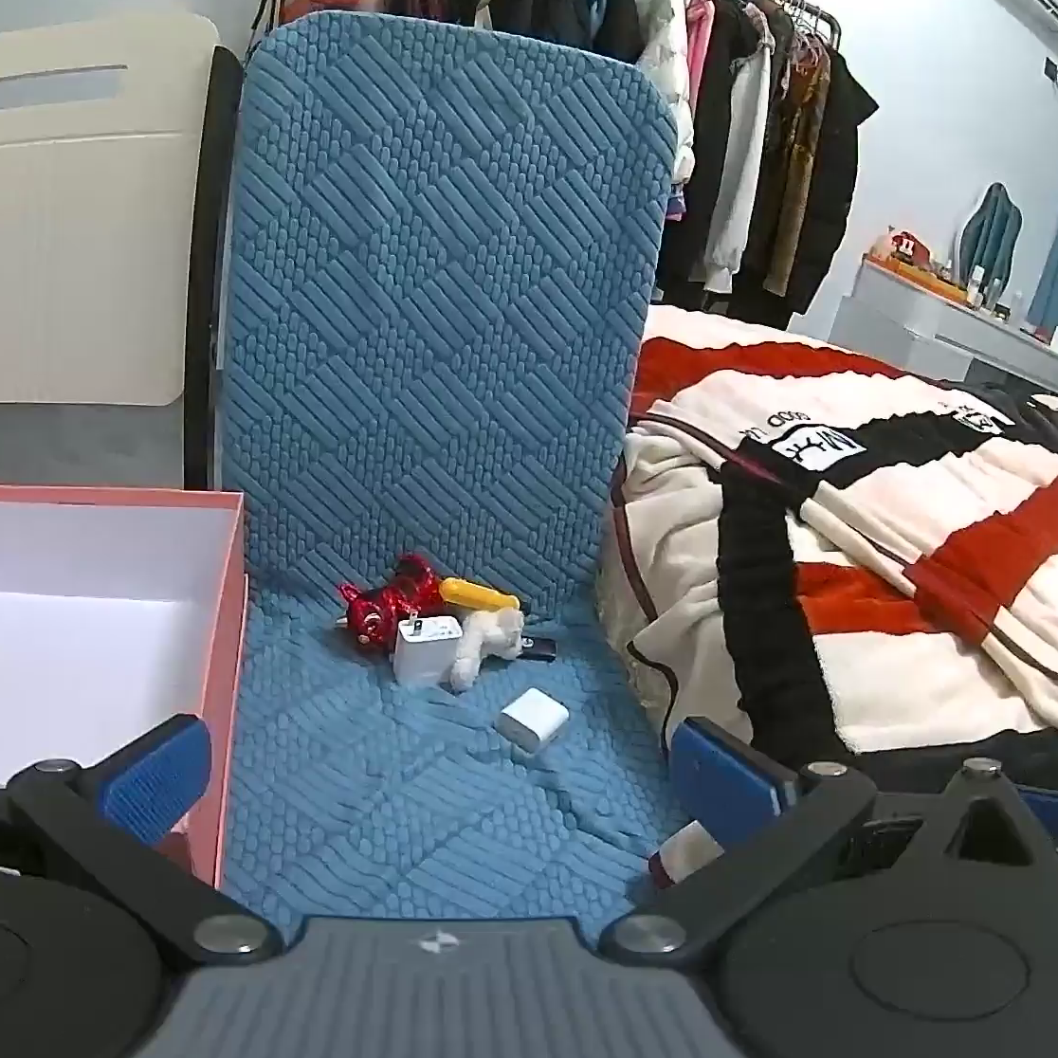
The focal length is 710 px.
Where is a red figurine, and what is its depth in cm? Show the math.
Position in the image: (377, 610)
Edges: (348, 625), (438, 583)
Span in the image = √((438 − 348)² + (625 − 583)²) = 99 px
Physical span ≈ 8.6 cm
Distance from the camera = focal length × physical span / span in the image = 710 × 8.6 / 99 = 61.7 cm
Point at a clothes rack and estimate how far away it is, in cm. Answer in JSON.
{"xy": [793, 2], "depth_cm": 131.6}
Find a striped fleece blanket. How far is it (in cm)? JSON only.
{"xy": [878, 567], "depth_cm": 49.4}
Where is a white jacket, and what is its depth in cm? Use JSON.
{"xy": [752, 83], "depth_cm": 129.2}
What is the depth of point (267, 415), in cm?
57.6
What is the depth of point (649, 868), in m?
0.455
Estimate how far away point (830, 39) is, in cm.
138.3
